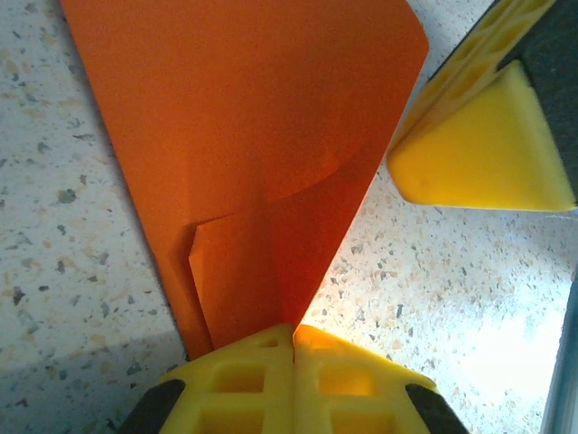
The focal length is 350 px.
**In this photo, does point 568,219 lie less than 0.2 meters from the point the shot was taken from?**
Nope

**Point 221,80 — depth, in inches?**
4.3 inches

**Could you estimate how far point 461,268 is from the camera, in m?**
0.156 meters

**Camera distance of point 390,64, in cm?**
15.3 centimeters

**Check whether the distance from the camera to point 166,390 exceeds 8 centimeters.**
Nope

